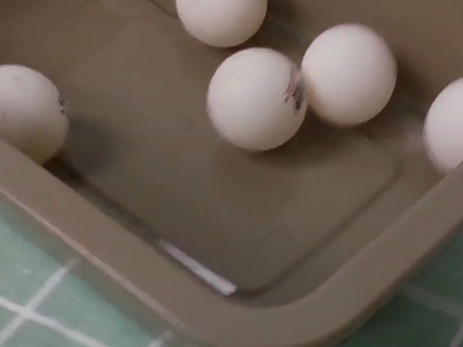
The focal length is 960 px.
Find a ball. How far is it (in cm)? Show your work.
Pixel: (256, 90)
Opposite edges: (256, 48), (256, 150)
Size in the image = 150 - 48 = 102 px
Real size ≈ 4.1 cm
Depth = focal length · real size / size in the image = 960 · 4.1 / 102 = 38.6 cm
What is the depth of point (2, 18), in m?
0.46
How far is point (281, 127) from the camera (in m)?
0.40
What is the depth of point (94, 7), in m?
0.47
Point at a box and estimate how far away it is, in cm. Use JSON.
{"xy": [251, 249], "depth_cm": 38.6}
